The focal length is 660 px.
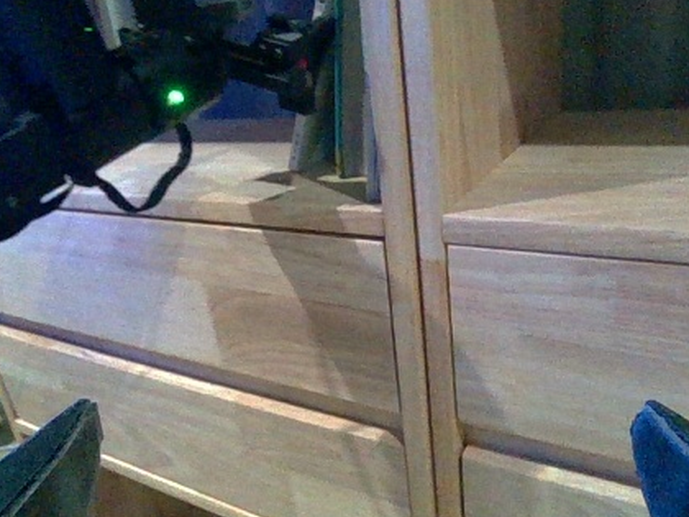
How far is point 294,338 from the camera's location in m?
0.491

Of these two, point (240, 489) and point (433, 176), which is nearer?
point (433, 176)

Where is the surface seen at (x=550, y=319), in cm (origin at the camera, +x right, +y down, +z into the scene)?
(11.8, 3.5, 38.0)

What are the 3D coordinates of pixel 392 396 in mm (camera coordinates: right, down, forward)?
(34, 98, 463)

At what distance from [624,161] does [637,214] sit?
4.13 inches

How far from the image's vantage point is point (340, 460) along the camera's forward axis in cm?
51.8

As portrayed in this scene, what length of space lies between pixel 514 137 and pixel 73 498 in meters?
0.467

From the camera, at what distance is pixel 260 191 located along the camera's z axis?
1.600 feet

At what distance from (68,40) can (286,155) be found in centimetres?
27.8

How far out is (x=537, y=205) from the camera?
0.389 metres

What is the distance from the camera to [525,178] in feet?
1.450

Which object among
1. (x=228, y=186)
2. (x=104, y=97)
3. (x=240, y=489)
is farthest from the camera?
(x=240, y=489)

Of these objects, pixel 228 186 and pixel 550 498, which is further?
pixel 228 186

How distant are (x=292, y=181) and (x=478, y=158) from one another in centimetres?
14.2

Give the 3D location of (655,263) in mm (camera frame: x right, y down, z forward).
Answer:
(158, 3, 340)

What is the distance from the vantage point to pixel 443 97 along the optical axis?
0.376 metres

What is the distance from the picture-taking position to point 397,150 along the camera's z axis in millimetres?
383

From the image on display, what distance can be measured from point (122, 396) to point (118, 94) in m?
0.389

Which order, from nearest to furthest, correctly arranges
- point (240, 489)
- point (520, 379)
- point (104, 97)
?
point (104, 97) < point (520, 379) < point (240, 489)

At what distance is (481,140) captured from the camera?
0.438m

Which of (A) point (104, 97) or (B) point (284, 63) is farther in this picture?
(B) point (284, 63)

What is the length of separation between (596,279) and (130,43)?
11.19 inches

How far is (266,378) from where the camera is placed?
0.524 metres
